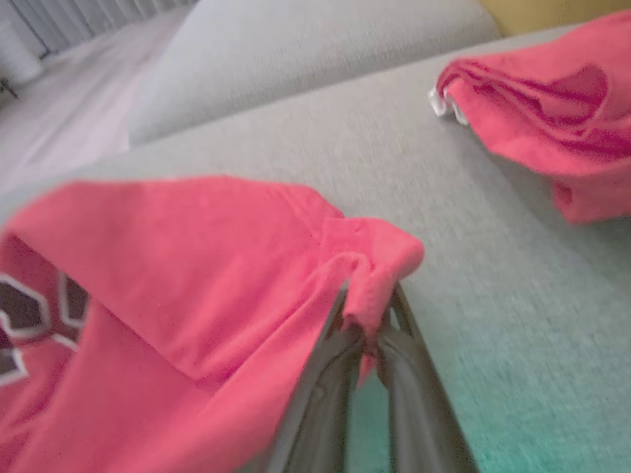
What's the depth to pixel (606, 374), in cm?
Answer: 9.9 cm
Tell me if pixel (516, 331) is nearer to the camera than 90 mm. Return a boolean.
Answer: false
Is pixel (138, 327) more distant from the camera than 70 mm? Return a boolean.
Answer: true
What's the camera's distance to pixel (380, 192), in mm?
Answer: 187 mm
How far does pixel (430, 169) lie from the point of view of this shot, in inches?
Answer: 7.4 in
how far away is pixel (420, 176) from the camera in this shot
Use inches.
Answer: 7.3 in
